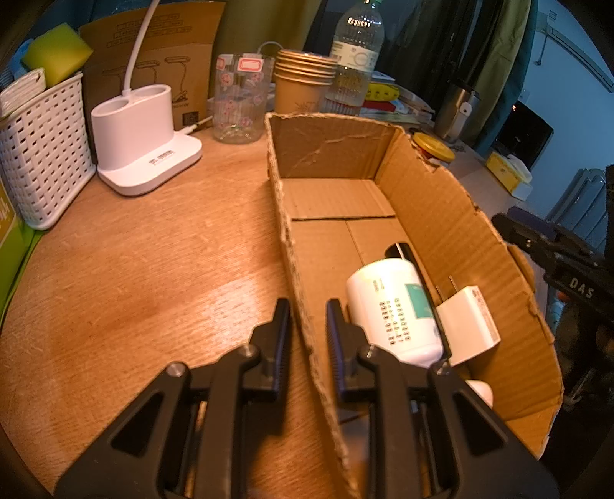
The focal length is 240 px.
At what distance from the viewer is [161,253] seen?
0.456ft

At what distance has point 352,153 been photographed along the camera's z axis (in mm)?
206

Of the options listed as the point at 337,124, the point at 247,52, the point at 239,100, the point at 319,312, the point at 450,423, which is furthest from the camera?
the point at 247,52

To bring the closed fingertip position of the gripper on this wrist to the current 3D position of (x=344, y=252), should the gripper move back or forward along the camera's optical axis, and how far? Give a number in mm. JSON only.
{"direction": "forward", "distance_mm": 39}

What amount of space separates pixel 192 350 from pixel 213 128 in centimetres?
24.2

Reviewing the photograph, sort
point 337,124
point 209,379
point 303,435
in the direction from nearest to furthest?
point 209,379 → point 303,435 → point 337,124

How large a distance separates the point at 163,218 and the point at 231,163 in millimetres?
93

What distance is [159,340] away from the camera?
10.6cm

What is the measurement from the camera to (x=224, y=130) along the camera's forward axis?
22.9 centimetres

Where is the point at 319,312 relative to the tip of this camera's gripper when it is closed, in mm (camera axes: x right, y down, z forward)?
(9, 3, 7)

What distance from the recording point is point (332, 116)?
17.5 cm

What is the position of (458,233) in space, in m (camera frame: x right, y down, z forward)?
(0.109, -0.011, 0.142)

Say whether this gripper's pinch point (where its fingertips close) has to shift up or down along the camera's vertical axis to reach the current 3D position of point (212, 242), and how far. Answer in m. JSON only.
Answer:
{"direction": "up", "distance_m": 0.039}

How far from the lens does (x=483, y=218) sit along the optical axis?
0.12 meters

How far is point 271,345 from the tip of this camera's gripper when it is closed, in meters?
0.05

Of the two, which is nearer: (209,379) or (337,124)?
(209,379)

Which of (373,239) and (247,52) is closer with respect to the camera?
(373,239)

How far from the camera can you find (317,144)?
19.2cm

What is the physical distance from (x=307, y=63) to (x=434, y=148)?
0.17 m

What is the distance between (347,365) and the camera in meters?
0.07

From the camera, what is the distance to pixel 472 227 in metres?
0.13

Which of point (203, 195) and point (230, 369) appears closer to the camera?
point (230, 369)

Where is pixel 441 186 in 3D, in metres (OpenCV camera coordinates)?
(0.104, -0.047, 0.153)

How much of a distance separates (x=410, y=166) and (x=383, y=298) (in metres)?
0.13

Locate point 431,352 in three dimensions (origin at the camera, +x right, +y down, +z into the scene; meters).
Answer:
(0.056, 0.046, 0.086)

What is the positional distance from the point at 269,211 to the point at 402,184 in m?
0.12

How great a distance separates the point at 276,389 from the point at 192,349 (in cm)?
6.8
